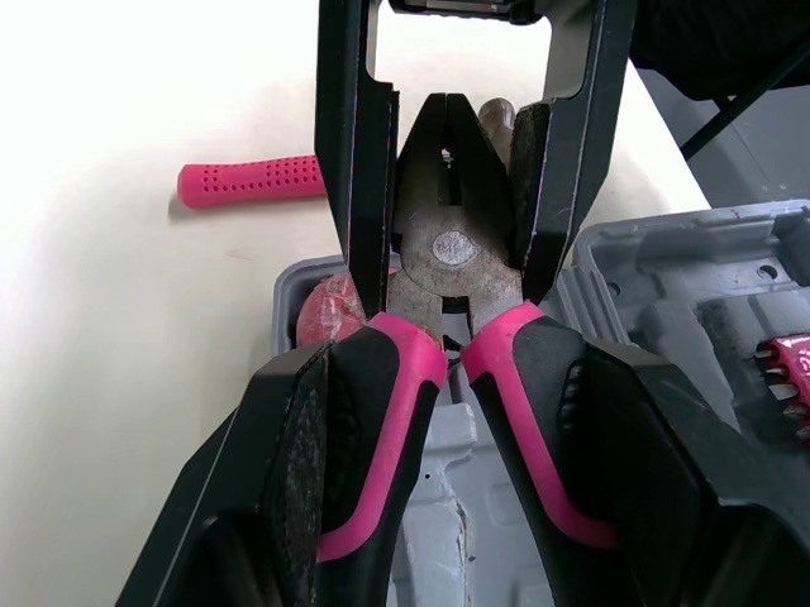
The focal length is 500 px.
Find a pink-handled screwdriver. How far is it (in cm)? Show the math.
Position in the image: (206, 186)
Opposite edges: (249, 163), (251, 200)
Size in the image = sqrt((251 - 249)**2 + (200 - 163)**2) = 37 px
True size ~ 2.0 cm
Depth = focal length * true size / size in the image = 500 * 2.0 / 37 = 27.0 cm
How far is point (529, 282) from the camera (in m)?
0.097
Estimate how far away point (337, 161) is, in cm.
9.3
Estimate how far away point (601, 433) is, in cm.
7.2
